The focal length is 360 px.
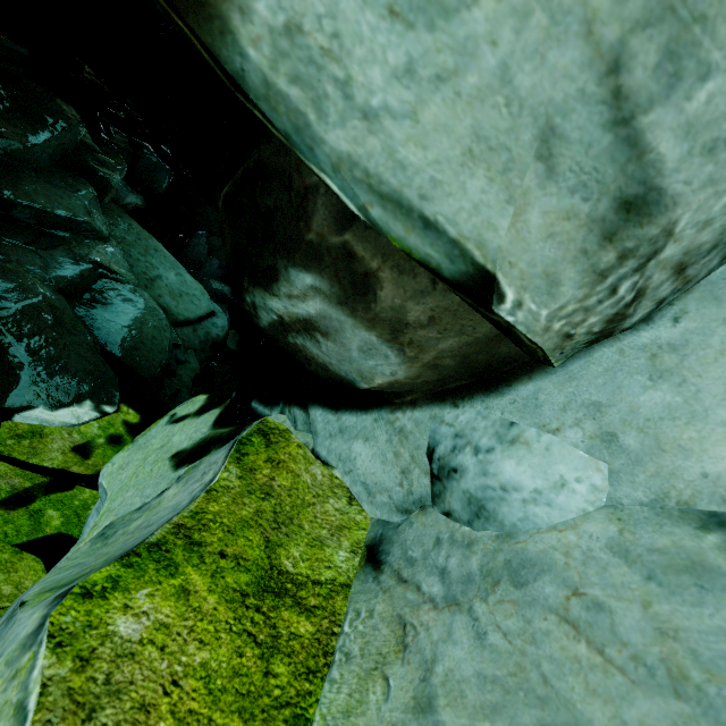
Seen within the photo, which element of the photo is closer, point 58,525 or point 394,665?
point 394,665

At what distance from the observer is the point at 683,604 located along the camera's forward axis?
2.29 feet

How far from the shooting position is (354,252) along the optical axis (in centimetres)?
89

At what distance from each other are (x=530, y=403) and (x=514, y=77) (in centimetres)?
82

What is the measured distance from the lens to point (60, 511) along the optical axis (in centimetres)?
528

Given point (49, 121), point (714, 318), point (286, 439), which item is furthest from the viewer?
point (49, 121)

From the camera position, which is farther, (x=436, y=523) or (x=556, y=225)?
(x=436, y=523)

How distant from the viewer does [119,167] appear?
48.6 feet

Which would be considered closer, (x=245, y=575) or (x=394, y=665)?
(x=394, y=665)

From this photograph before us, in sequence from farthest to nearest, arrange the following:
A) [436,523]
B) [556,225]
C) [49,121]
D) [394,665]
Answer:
[49,121]
[436,523]
[394,665]
[556,225]

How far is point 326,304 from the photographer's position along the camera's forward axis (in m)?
1.02

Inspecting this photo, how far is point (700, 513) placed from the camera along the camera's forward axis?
0.79m

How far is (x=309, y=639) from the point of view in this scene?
3.33 feet

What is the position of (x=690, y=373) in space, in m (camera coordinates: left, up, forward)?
(-0.74, -0.02, 0.83)

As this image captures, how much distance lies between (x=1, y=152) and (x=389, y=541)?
13.5 metres

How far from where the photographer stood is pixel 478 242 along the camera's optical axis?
0.62 m

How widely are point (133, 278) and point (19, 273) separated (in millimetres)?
3113

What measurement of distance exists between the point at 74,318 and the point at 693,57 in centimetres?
1031

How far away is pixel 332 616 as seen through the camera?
3.60 ft

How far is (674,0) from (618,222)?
0.26 metres

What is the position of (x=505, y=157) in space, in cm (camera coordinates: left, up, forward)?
(-21, 31, 55)

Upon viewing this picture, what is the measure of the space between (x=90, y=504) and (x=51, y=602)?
6115 mm

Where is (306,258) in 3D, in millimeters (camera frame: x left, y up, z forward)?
(145, 270, 935)
